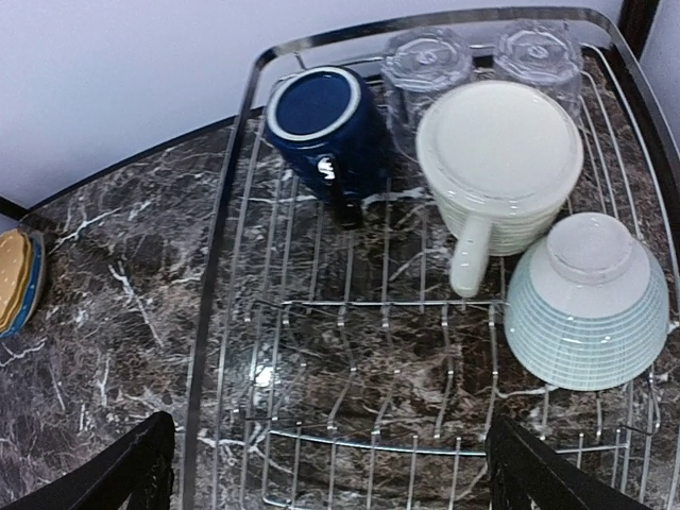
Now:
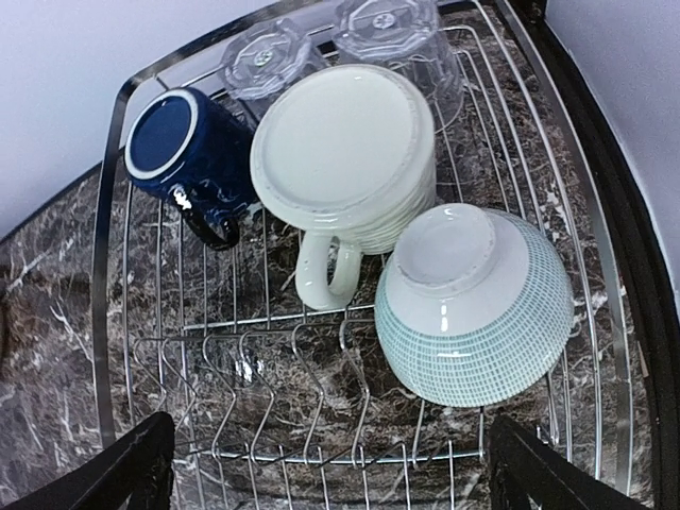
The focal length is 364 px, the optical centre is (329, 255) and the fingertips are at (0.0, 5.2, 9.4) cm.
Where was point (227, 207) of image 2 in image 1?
[356, 190]
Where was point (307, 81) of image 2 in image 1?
[475, 86]
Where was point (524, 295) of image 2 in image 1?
[648, 291]
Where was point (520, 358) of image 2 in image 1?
[640, 344]
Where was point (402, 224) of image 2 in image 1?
[541, 227]
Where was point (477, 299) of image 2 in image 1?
[617, 288]
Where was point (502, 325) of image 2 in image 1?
[634, 312]
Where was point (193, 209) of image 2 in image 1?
[334, 181]
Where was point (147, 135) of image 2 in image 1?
[295, 102]
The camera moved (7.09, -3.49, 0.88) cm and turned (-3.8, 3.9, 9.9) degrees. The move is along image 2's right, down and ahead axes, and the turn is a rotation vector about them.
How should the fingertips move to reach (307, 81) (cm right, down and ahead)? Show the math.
Match in image 1: (475, 86)
Lens distortion: too large to triangulate
Depth ~ 19.3 cm
Right of the camera ~ -1.3 cm
Down from the camera ~ -10.0 cm
From the fingertips = (right, down, depth) - fingertips = (-1.3, -10.0, 19.3) - (0.0, 5.2, 9.4) = (-1.3, -15.2, 9.9) cm
Between the fingers? no
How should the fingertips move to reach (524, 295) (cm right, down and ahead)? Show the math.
Match in image 1: (648, 291)
Lens distortion: too large to triangulate
Depth ~ 13.7 cm
Right of the camera ~ 8.2 cm
Down from the camera ~ 1.7 cm
From the fingertips = (right, down, depth) - fingertips = (8.2, 1.7, 13.7) - (0.0, 5.2, 9.4) = (8.2, -3.5, 4.3) cm
Between the fingers? no
